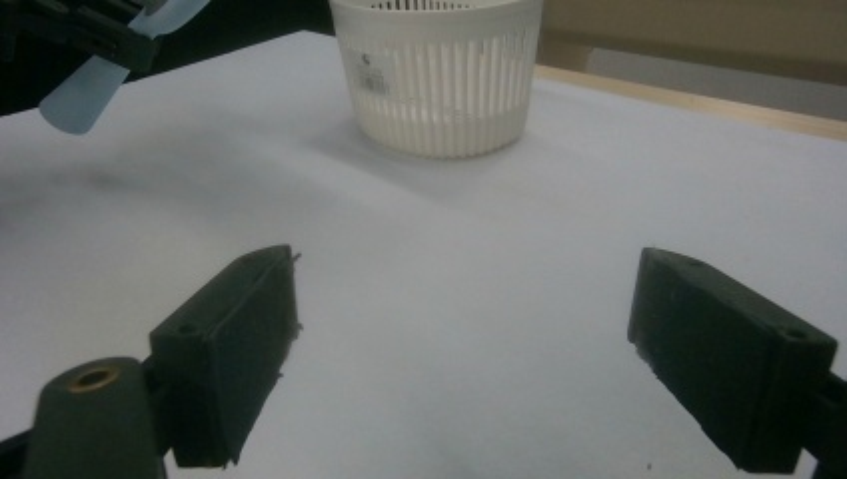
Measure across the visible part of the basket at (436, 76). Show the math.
Actual size ~ 13.3 cm
Opposite edges: (346, 78), (532, 78)
Size in the image = 532 - 346 = 186 px
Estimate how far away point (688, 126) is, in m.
0.342
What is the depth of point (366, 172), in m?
0.314
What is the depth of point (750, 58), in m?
1.325
